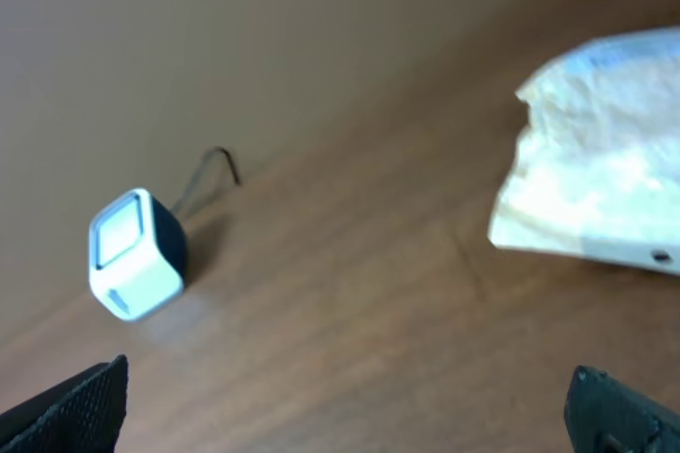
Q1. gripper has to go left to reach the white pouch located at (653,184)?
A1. nope

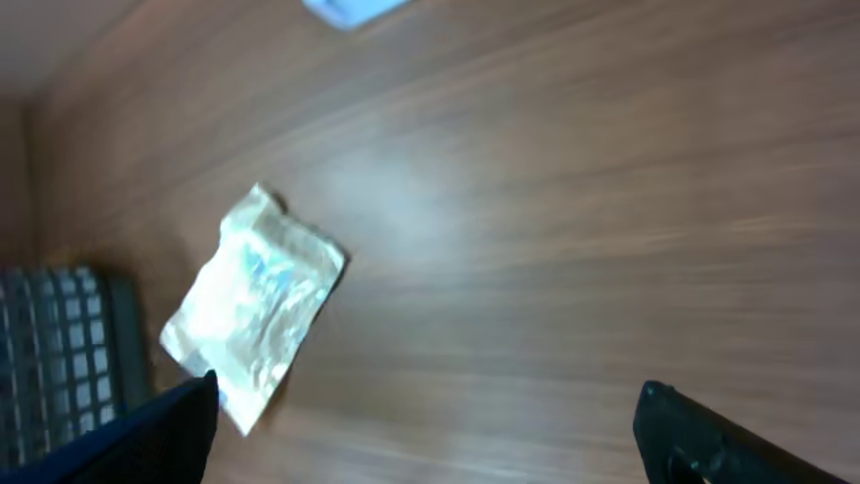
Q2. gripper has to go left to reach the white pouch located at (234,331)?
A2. yep

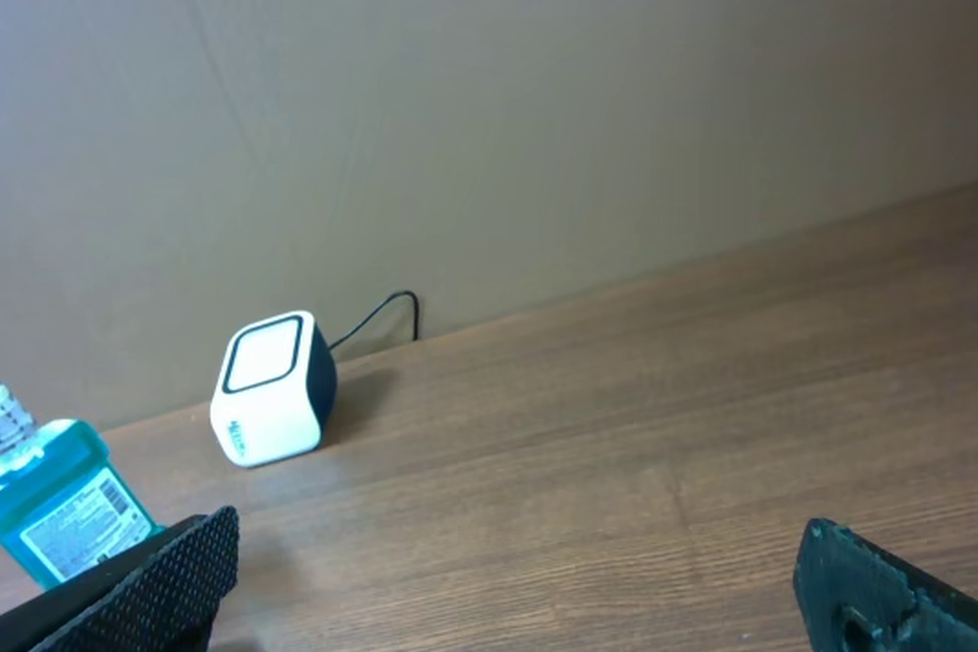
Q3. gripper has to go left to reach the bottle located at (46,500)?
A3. yep

